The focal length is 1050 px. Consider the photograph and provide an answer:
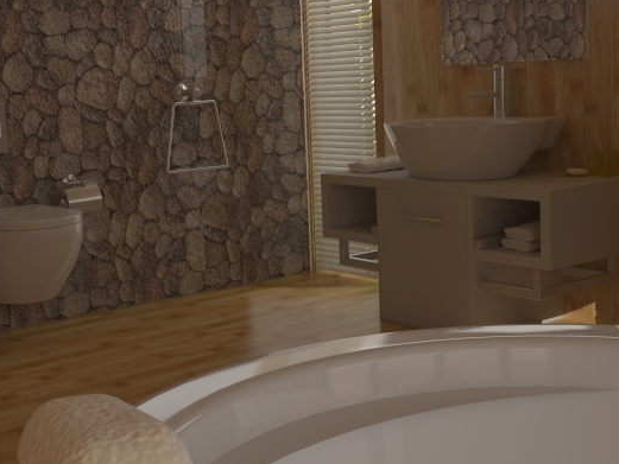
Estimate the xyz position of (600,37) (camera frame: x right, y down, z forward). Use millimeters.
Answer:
(1032, -696, 3896)

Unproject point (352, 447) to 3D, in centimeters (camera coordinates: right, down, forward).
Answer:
(5, 24, 117)

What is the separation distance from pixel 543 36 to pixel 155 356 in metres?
1.88

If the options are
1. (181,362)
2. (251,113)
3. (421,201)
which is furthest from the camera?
(251,113)

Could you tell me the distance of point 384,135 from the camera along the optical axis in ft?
15.7

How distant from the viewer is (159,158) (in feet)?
15.2

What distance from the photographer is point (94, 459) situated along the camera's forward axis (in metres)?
0.71

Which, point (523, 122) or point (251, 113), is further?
point (251, 113)

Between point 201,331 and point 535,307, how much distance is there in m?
1.27

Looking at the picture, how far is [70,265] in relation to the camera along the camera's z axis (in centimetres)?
393

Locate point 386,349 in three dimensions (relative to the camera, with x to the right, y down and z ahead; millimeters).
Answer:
(86, 133, 1208)

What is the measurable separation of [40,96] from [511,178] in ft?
6.19

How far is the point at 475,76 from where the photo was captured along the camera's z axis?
435 centimetres

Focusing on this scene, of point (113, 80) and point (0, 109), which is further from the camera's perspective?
point (113, 80)

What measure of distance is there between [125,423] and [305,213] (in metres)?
4.46

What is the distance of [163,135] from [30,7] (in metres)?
0.83

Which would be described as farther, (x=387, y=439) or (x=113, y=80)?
(x=113, y=80)

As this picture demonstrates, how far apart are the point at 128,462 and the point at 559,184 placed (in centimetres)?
314

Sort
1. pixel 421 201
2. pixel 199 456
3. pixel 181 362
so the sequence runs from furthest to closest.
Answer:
pixel 421 201, pixel 181 362, pixel 199 456

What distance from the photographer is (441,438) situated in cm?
122

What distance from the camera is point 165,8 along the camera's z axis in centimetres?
458

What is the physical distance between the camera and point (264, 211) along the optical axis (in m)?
5.04

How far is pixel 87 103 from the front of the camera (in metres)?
4.37
